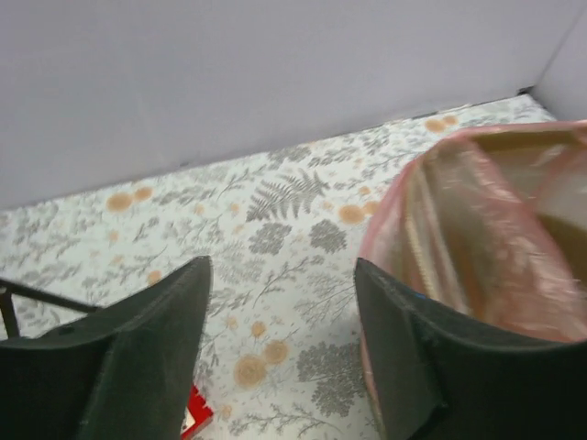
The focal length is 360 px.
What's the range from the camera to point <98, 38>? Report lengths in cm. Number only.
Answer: 45.0
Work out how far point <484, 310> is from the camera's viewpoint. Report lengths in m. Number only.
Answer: 0.179
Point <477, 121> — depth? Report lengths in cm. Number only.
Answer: 72.8
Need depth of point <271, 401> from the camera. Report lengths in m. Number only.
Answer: 0.433
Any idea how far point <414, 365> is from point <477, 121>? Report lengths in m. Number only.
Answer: 0.777
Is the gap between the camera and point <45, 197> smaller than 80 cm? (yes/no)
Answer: Yes.
